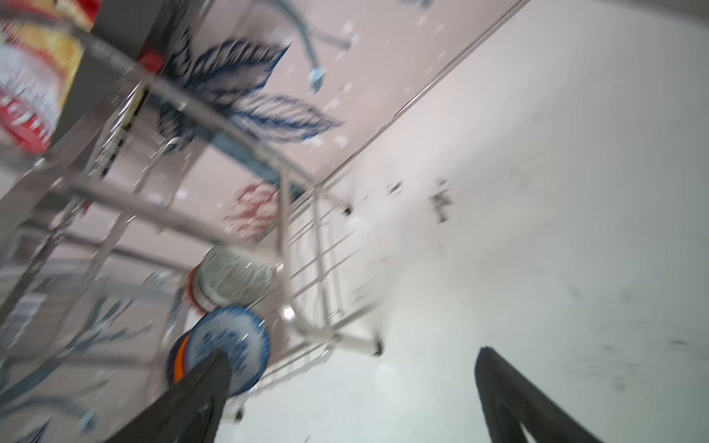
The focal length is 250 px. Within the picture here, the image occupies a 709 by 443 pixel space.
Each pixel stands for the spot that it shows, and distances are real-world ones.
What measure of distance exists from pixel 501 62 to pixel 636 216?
0.27m

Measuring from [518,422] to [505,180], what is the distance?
28.1 centimetres

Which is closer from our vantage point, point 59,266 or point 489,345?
point 489,345

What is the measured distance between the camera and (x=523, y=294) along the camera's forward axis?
24.0cm

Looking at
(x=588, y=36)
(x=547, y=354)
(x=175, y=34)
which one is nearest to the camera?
(x=547, y=354)

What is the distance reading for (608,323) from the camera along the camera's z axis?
0.646 ft

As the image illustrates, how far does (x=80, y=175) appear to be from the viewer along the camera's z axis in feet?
0.54

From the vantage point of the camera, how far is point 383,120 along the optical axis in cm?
53.1

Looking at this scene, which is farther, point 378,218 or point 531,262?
point 378,218

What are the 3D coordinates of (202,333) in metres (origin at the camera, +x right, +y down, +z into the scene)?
(-0.229, 0.164, 0.377)

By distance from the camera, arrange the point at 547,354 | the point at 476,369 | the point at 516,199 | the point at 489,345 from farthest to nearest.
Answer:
the point at 516,199, the point at 489,345, the point at 547,354, the point at 476,369

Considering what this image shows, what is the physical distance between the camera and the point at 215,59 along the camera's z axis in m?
0.42

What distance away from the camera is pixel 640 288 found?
0.19 metres

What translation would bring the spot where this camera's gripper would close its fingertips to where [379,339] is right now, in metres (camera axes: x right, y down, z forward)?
(0.034, 0.096, 0.225)

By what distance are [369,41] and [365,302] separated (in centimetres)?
40.7

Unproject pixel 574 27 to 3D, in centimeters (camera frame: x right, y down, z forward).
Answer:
(28.3, -22.8, 31.8)

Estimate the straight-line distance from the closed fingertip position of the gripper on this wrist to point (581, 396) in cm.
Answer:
21.5

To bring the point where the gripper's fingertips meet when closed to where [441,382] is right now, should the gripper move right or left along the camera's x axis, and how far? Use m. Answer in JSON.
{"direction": "right", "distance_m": 0.091}

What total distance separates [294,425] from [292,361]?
0.08 m

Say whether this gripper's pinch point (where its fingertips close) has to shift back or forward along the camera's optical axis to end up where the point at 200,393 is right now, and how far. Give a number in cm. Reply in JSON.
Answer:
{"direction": "back", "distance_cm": 1.7}

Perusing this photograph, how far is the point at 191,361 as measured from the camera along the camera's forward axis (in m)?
0.36

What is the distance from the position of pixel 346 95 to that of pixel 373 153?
0.387 ft

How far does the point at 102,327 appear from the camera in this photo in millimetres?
676

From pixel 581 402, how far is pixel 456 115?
34.6cm

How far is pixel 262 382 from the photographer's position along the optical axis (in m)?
0.43

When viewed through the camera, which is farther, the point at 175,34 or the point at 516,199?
the point at 175,34

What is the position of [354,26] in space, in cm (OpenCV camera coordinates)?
(0.1, -30.0, 41.5)
